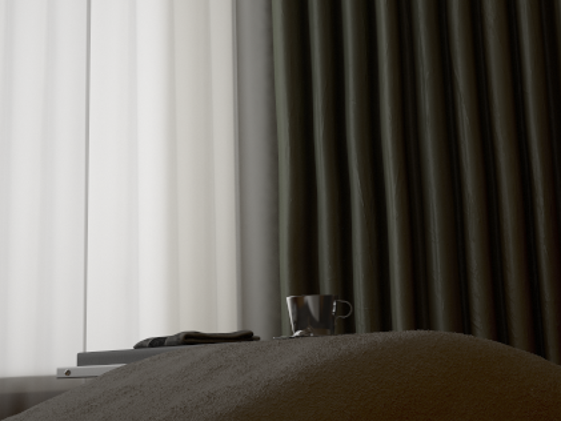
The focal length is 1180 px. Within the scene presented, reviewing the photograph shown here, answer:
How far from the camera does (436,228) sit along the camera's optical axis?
3.04 metres

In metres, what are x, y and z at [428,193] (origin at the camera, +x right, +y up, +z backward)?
(0.38, 0.04, -3.07)

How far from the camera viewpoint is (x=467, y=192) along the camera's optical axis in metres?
3.05

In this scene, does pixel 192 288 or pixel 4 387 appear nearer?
pixel 4 387

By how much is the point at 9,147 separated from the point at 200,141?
0.52 metres

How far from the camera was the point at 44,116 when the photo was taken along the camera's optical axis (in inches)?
116

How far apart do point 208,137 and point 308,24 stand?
440 mm

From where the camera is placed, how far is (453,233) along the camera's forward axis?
304 cm

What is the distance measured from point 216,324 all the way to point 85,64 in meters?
0.75

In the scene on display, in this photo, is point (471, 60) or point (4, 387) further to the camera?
point (471, 60)

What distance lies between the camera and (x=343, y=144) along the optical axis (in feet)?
10.5

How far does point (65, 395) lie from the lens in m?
1.55

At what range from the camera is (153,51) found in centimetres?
317

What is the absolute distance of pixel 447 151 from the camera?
307 cm

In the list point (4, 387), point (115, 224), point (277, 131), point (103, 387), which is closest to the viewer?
point (103, 387)

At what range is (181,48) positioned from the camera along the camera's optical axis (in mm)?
3207

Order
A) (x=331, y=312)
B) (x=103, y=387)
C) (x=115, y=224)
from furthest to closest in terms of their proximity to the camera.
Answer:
(x=115, y=224) > (x=331, y=312) > (x=103, y=387)

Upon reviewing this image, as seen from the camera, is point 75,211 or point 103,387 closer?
point 103,387

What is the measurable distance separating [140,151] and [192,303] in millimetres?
417

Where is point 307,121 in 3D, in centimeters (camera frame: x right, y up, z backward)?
(7, 24, -324)

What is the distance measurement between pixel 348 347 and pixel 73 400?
0.42 m

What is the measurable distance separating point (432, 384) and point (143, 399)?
0.32 m

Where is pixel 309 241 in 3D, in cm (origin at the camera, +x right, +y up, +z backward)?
(8, -8, -321)
